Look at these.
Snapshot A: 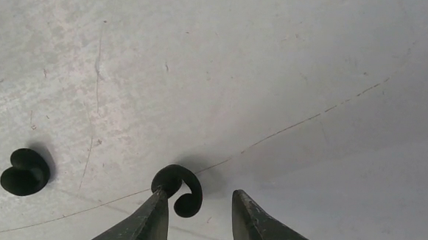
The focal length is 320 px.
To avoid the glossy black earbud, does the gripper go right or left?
right
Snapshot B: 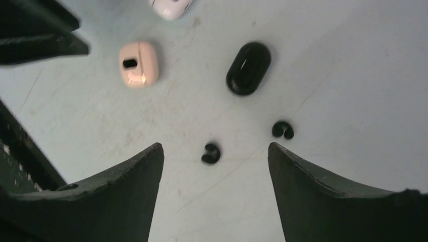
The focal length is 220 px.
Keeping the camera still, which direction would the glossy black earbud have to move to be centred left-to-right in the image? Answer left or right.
left
